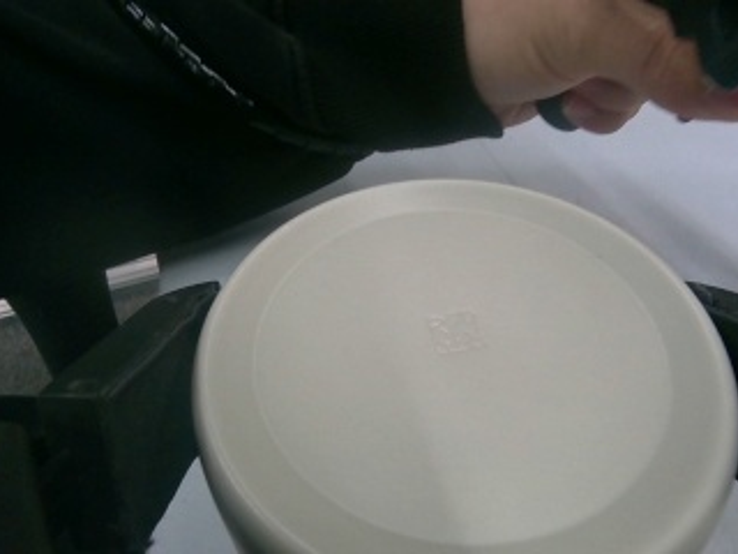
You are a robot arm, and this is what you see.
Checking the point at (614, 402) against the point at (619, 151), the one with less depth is the point at (614, 402).
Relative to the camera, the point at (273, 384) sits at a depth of 2.8 in.
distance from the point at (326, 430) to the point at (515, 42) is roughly 6.0 in
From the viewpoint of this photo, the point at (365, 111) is 7.9 in away.
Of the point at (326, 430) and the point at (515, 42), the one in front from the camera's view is the point at (326, 430).
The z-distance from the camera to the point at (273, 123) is 8.2 in.
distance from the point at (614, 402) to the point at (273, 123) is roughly 7.0 in
